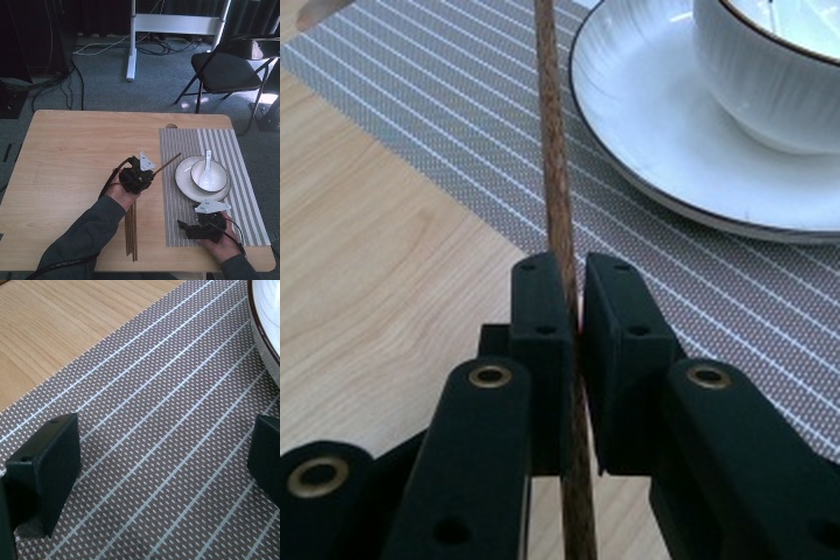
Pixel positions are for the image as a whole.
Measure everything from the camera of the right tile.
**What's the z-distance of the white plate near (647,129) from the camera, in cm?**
Approximately 24 centimetres

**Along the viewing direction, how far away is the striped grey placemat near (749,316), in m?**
Approximately 0.20 metres

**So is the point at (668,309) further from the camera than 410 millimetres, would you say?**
Nope

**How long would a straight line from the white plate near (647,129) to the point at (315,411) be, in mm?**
Approximately 188 millimetres

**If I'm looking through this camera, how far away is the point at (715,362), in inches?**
Approximately 3 inches

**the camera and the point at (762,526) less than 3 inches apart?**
Yep

